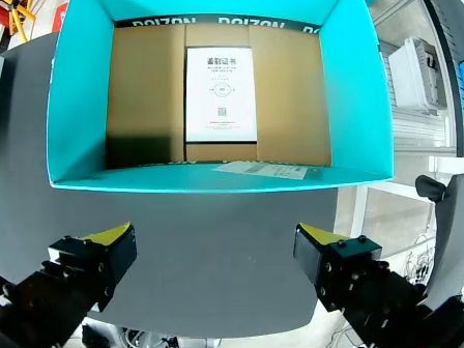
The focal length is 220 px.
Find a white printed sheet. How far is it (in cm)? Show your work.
Position in the image: (222, 92)
Edge pixels: (185, 95), (254, 95)
Apparent size = 254 - 185 = 69 px
Real size ≈ 11.2 cm
Depth = focal length · real size / apparent size = 220 · 11.2 / 69 = 35.7 cm
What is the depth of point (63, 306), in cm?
4.2
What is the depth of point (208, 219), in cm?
35.0
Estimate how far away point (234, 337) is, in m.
0.357
